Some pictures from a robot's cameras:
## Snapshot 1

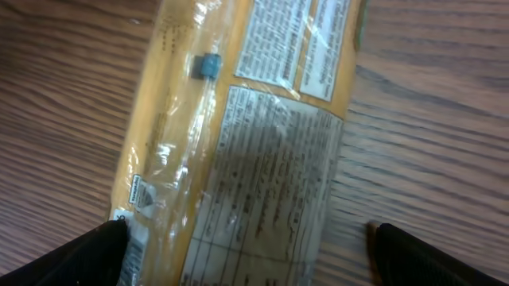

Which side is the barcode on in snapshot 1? left
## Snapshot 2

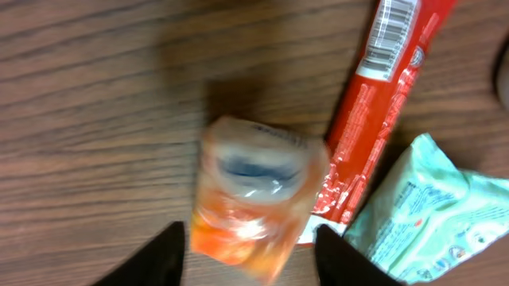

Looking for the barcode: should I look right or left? right
